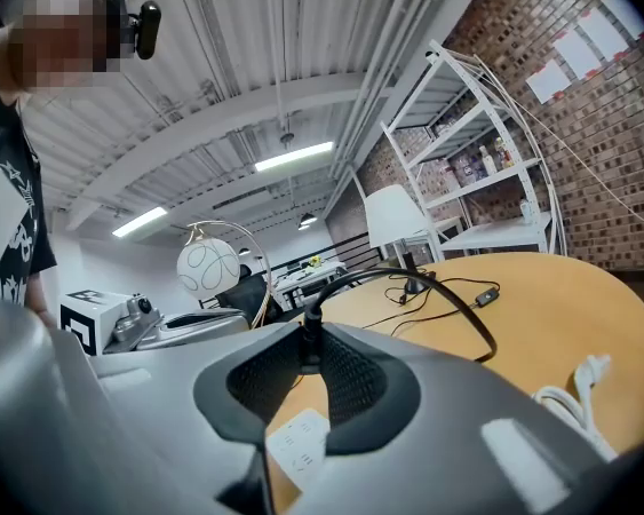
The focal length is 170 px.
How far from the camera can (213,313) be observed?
16.8cm

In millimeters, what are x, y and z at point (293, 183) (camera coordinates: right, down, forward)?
(-677, -1746, 3794)

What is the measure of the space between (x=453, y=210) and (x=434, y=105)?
3.702 ft

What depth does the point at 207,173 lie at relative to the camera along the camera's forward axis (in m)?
2.333

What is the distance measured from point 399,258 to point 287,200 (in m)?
3.451

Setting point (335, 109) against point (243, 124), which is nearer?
point (243, 124)

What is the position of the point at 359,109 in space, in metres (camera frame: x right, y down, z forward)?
(0.550, -2.040, 1.856)

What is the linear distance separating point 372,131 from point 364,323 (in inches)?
114.56

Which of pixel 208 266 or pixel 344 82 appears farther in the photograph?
pixel 344 82

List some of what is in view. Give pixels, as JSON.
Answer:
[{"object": "plug", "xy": [308, 335]}]

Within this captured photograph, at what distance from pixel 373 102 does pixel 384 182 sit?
130.1cm

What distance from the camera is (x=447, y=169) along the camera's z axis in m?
1.103

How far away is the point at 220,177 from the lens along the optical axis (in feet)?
8.518

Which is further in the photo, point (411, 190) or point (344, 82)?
point (411, 190)

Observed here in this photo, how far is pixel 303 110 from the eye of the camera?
1.824 meters

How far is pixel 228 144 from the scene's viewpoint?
1.942 m

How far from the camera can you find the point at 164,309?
3.222 meters

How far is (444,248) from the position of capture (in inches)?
53.78
